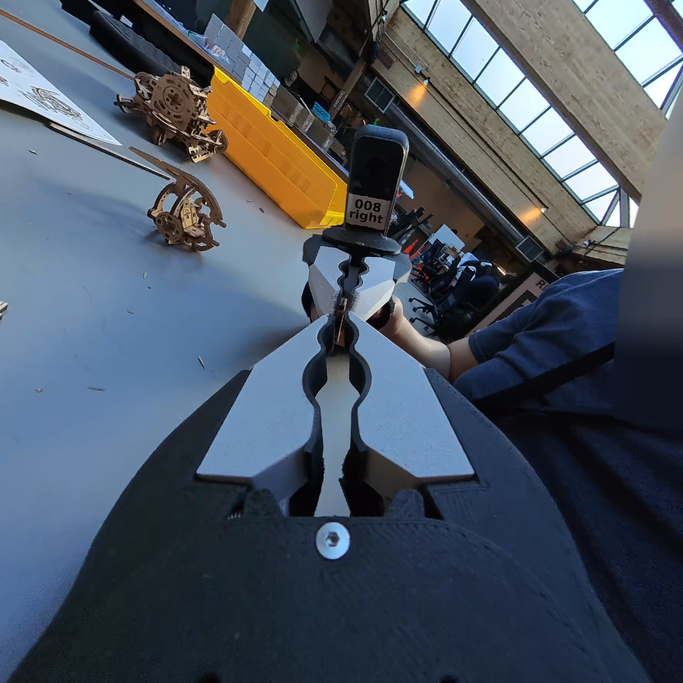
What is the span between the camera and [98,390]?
0.431 ft

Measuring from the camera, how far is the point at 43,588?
0.086 meters

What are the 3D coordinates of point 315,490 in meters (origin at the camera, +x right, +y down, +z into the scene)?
(-0.015, 0.088, 0.169)

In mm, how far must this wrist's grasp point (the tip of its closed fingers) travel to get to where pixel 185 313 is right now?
119

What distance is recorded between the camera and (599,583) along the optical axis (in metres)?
0.185

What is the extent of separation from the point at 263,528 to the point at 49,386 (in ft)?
0.424

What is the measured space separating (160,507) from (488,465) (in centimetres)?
7.2

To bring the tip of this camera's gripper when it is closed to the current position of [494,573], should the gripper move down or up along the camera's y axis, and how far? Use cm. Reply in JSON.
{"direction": "down", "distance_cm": 5.2}

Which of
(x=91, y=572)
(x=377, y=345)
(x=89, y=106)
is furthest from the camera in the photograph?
(x=89, y=106)

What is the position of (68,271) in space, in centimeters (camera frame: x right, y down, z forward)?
(-15.5, -4.0, 16.3)

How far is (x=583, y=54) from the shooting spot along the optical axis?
10.228 feet

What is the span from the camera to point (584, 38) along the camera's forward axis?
307.1 cm

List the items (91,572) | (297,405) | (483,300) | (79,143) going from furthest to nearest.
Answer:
(483,300), (79,143), (297,405), (91,572)

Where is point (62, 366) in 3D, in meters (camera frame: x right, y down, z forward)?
(-0.125, 0.011, 0.128)

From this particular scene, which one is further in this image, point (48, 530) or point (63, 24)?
point (63, 24)

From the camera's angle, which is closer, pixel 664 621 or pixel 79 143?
pixel 664 621

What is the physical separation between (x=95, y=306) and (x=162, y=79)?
0.349 meters

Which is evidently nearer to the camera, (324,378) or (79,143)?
(324,378)

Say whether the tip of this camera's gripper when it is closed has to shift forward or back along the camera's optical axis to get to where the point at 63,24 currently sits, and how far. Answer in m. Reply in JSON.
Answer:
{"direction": "forward", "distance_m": 0.283}

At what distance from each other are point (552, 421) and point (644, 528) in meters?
0.093

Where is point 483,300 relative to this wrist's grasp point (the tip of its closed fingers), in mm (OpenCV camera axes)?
(1605, -444, 3073)

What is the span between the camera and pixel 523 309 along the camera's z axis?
39.6 cm

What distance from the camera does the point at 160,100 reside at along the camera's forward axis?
1.146ft

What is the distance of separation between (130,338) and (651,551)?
0.339 meters

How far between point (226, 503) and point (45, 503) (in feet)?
0.289

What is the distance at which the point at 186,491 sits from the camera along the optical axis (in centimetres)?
6.2

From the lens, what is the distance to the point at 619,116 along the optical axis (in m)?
3.245
